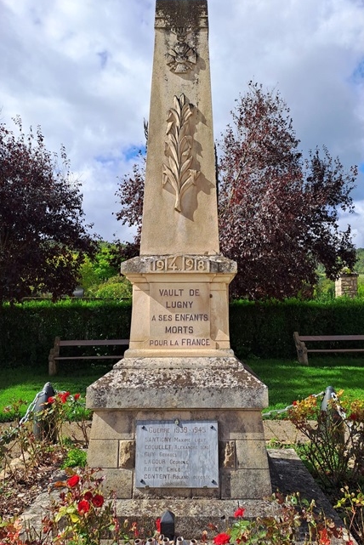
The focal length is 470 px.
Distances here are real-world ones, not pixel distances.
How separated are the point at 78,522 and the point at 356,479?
3061mm

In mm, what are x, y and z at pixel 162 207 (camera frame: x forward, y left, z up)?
(4242, 182, 589)

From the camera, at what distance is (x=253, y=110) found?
532 inches

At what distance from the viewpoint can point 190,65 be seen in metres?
4.35

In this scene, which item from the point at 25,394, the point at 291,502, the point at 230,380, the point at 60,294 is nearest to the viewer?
the point at 291,502

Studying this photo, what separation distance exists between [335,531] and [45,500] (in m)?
2.40

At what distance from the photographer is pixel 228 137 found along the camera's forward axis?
515 inches

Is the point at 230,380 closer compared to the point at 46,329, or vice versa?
the point at 230,380

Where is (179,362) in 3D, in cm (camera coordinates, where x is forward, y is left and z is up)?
(385, 2, -75)

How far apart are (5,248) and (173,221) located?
7.23m

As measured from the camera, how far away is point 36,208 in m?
9.79

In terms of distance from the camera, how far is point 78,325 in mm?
11958

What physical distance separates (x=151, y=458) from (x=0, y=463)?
2347 mm

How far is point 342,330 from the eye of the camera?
43.9 ft

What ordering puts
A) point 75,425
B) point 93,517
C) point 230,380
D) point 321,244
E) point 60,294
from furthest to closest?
point 321,244 > point 60,294 > point 75,425 > point 230,380 > point 93,517

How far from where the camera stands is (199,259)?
13.2 feet

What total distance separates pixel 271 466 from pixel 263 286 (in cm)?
616

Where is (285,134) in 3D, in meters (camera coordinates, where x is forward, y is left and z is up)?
(13.92, -3.09, 4.12)

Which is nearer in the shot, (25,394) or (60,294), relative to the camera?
(25,394)

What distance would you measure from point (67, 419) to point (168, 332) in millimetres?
3772

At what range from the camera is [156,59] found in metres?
4.40

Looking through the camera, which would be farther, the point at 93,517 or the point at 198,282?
the point at 198,282

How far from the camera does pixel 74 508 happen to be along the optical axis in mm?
2289
